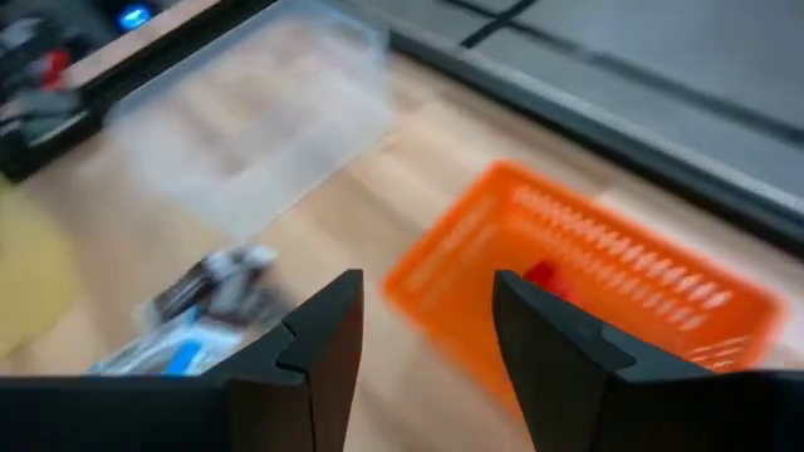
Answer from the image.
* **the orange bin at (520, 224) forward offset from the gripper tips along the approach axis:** 0.158 meters
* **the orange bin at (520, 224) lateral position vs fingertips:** right by 0.070 meters
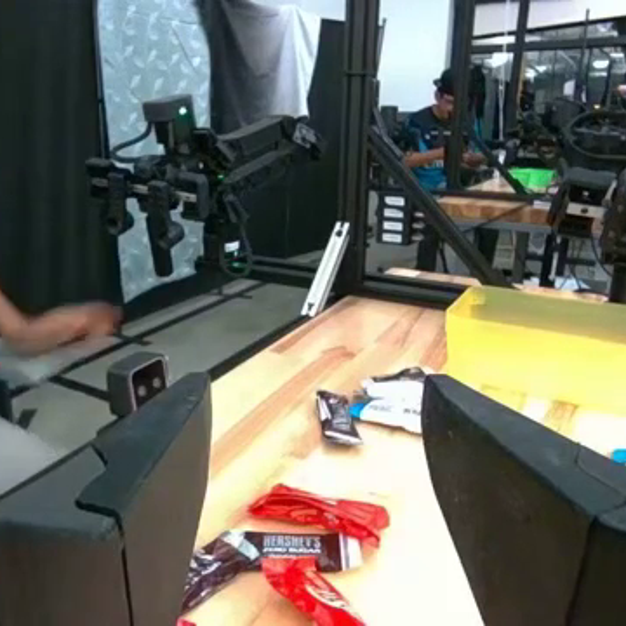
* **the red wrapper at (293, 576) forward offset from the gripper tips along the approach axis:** 0.137 meters
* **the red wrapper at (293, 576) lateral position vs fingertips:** left by 0.002 meters
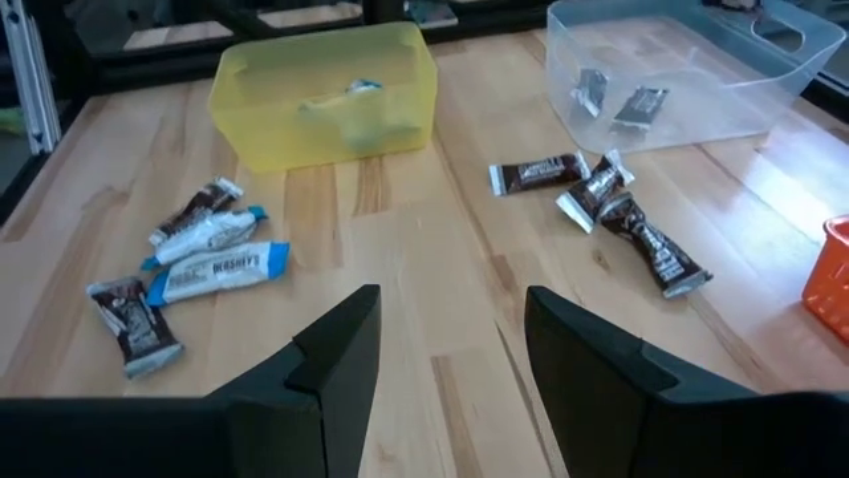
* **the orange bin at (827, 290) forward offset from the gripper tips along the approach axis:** 0.116 meters
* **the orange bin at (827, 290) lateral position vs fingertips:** right by 0.215 meters
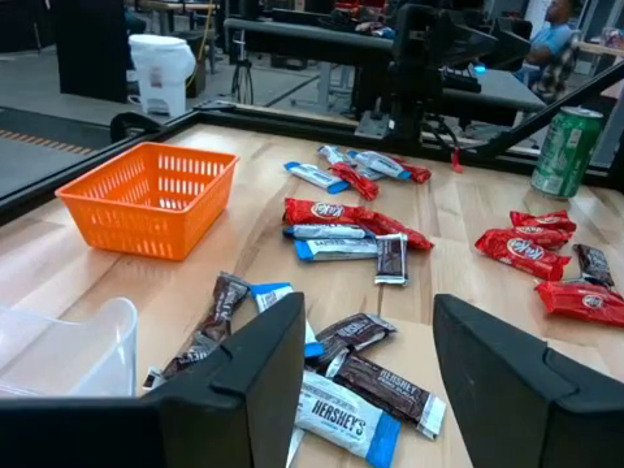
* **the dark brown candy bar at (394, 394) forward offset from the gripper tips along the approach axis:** 0.117 meters
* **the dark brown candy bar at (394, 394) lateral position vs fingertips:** right by 0.028 meters
